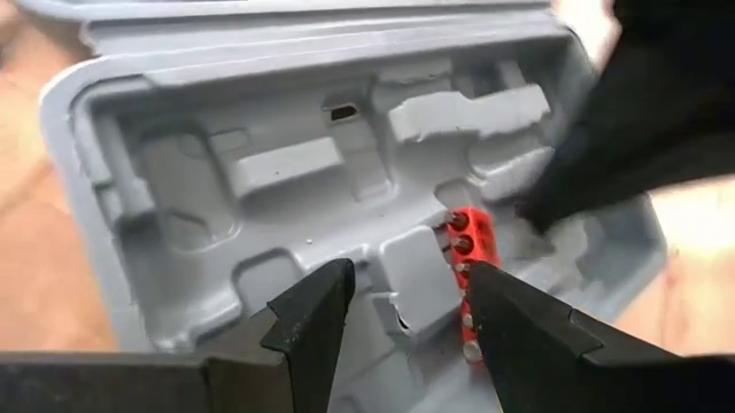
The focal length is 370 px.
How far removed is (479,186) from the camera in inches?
5.07

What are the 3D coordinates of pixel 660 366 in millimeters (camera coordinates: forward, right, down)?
(42, 33, 18)

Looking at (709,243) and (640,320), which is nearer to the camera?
(640,320)

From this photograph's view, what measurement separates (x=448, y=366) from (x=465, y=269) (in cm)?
3.1

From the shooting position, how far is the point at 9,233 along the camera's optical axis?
3.01 inches

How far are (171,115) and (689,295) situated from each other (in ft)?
0.902

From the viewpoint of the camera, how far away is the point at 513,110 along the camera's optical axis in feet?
0.448

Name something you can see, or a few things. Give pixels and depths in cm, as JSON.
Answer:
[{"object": "red bit holder", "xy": [481, 236], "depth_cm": 11.9}]

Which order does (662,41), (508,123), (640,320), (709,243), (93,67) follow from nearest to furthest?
(93,67), (662,41), (508,123), (640,320), (709,243)

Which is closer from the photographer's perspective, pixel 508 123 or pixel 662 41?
pixel 662 41

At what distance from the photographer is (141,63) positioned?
0.082 m

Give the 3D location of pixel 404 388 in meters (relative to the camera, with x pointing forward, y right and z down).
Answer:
(0.108, 0.010, 0.052)

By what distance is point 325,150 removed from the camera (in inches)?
4.16

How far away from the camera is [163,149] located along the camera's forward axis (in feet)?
0.292

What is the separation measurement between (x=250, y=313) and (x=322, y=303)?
0.086ft

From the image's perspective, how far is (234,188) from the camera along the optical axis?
0.094m

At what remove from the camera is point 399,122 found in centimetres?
11.5

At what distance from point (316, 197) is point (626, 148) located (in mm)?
89
